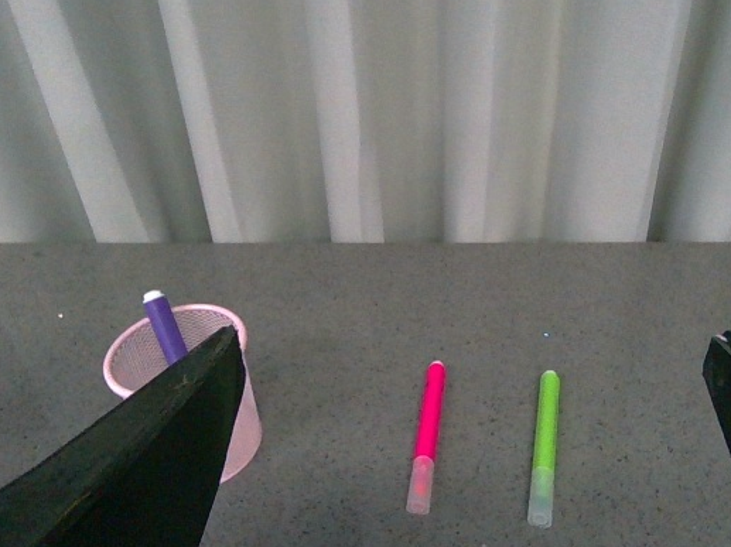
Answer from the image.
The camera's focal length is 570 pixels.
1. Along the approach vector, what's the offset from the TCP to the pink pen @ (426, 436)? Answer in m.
0.203 meters
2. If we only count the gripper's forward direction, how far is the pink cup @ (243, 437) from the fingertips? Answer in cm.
18.9 centimeters
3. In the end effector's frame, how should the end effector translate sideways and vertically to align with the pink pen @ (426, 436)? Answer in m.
Left by 0.003 meters, down by 0.276 meters
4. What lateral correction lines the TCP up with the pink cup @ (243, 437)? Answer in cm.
Left by 13.2 centimeters
